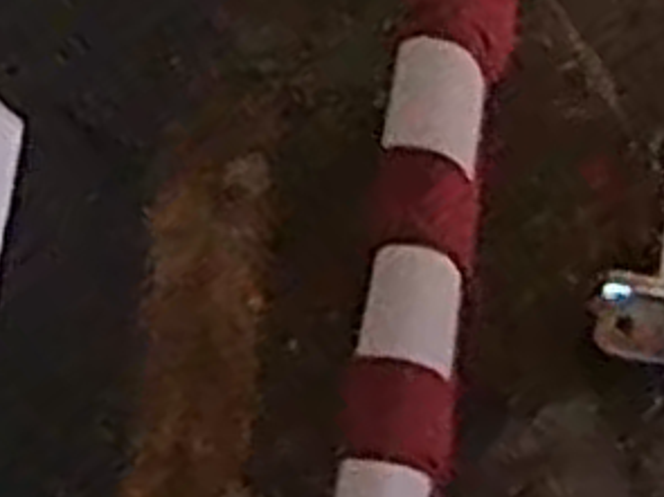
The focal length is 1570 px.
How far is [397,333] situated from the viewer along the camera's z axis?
0.69 m

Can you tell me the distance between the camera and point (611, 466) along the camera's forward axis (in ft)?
2.73

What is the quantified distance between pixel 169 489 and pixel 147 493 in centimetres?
1.2

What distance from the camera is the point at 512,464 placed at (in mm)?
835

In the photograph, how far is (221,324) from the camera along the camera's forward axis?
886 mm

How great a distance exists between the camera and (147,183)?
2.902 ft

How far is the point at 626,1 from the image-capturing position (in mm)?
914

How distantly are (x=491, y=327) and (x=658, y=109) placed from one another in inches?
6.56

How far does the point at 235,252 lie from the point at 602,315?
20.9 centimetres

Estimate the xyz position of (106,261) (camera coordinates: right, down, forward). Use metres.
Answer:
(-0.124, 0.008, 0.879)

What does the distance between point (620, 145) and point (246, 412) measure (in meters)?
0.26

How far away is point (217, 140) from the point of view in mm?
902

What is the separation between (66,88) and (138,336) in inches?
5.52

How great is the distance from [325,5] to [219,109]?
0.09 metres

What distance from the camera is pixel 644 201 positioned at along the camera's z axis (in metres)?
0.88

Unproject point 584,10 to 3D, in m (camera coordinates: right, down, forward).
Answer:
(0.145, -0.136, 0.905)

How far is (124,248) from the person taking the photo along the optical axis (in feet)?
2.89

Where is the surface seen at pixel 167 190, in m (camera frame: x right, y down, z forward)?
(-0.091, -0.032, 0.888)
